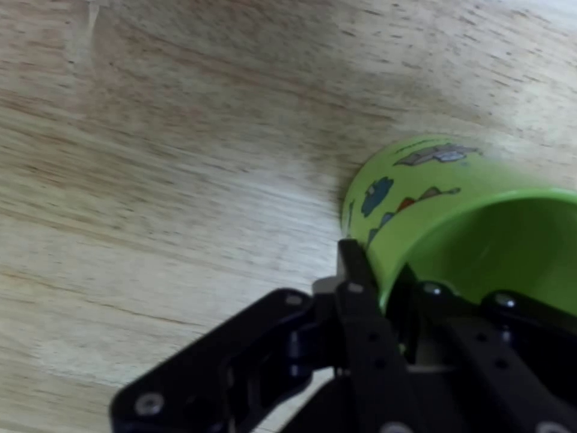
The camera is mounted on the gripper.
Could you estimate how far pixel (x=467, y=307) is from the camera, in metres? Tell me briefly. Measured from the camera, pixel (x=467, y=307) is 0.119 metres away.
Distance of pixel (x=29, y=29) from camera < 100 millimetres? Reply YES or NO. NO
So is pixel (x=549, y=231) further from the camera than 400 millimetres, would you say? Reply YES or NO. NO
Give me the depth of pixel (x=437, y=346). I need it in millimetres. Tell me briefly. The z-distance from the camera to pixel (x=437, y=346) is 105 millimetres.
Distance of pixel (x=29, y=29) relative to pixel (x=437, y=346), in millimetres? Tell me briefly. The 3D distance between pixel (x=437, y=346) and pixel (x=29, y=29) comes to 204 millimetres.
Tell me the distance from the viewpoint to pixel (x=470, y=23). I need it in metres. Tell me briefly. Pixel (x=470, y=23) sits 0.193 metres from the camera.
